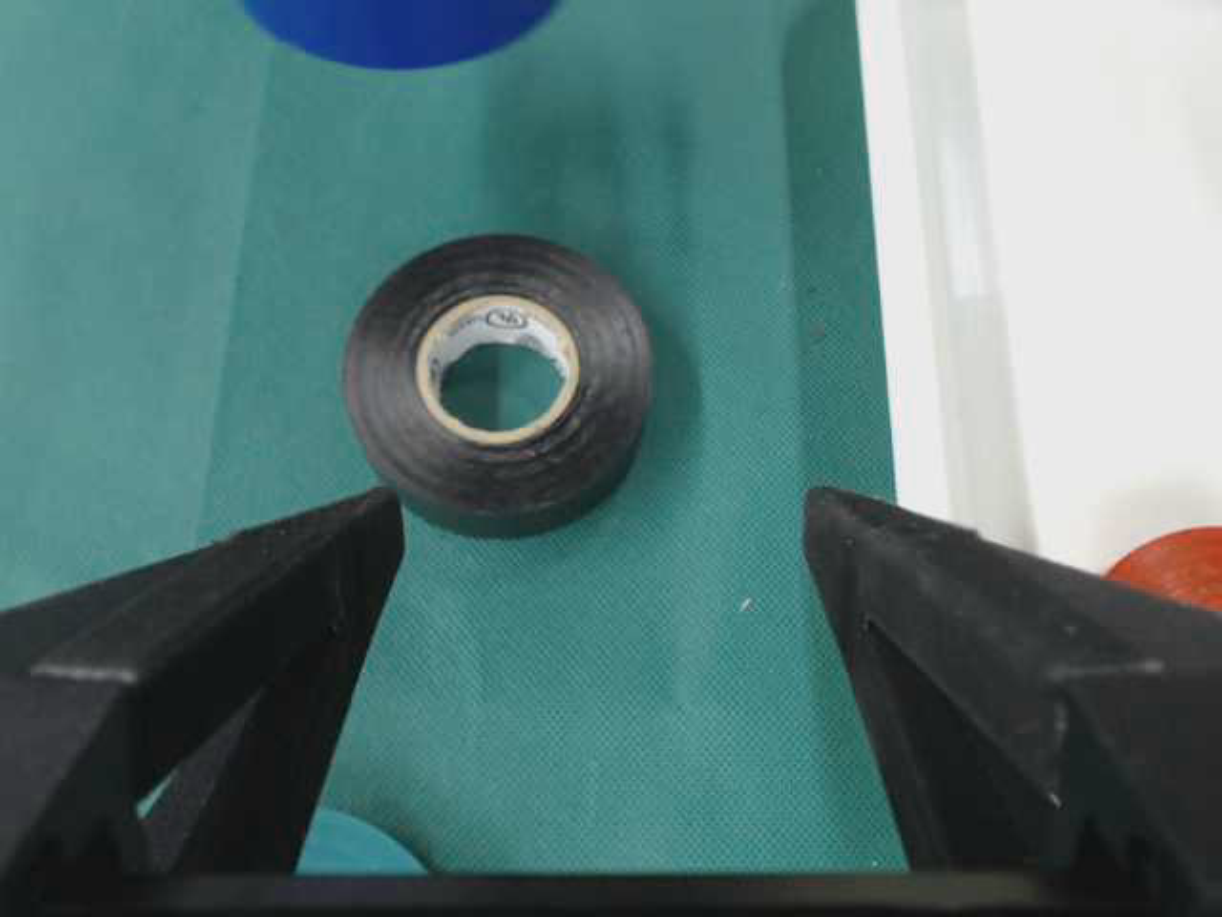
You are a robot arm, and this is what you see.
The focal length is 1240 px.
Measured side to side, is the black tape roll larger than 100 mm? Yes or no?
No

